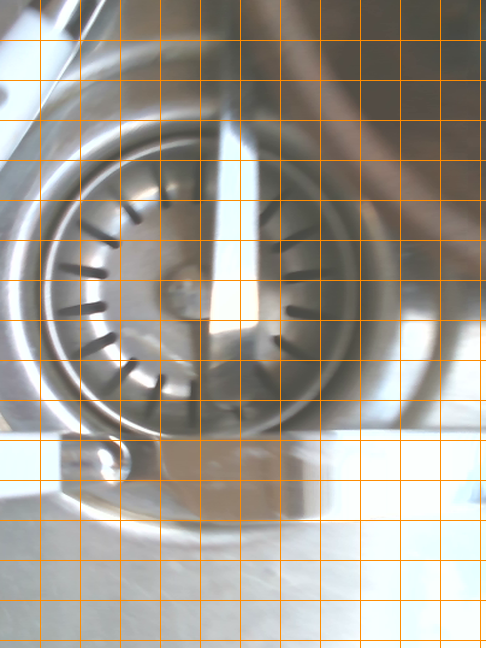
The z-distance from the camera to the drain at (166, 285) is 20.0 centimetres.
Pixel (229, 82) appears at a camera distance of 17.2 centimetres.
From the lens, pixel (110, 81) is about 17.2 centimetres away.
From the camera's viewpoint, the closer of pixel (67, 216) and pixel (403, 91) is pixel (403, 91).
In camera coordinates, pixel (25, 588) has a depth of 17.4 centimetres.
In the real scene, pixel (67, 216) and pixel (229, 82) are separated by 5.1 centimetres, point to point.
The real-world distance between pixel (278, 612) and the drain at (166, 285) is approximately 8.7 centimetres.
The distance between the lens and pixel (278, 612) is 17.6 centimetres.
